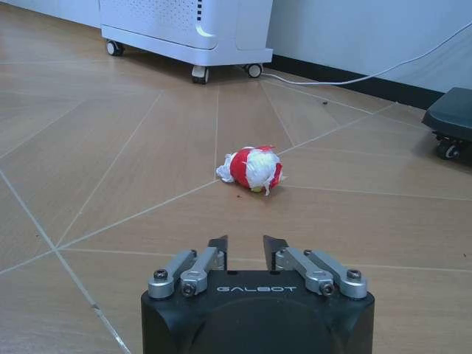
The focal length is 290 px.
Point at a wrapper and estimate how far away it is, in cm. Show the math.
Position in the image: (251, 168)
Opposite edges: (225, 157), (283, 175)
Span in the image = sqrt((283 - 225)**2 + (175 - 157)**2) = 61 px
True span ~ 7.9 cm
Depth = focal length * true span / span in the image = 290 * 7.9 / 61 = 37.6 cm
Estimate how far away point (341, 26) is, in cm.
100.6
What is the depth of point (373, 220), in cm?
35.1
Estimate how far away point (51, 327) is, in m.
0.197
